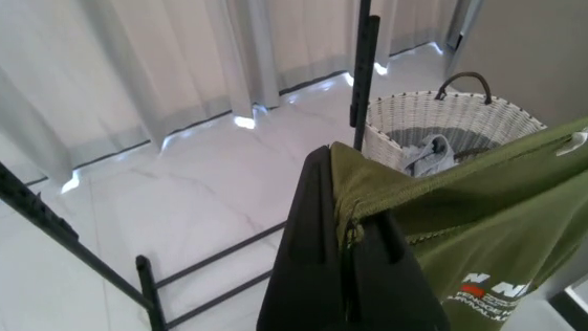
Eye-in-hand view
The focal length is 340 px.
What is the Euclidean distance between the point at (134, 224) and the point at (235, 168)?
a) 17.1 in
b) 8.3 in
a
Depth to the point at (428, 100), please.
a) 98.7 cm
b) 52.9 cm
a
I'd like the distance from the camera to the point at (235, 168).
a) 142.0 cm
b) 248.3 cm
a
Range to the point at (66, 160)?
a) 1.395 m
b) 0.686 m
a
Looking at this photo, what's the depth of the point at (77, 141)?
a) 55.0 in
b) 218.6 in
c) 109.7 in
a
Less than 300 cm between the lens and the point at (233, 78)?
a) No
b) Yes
b
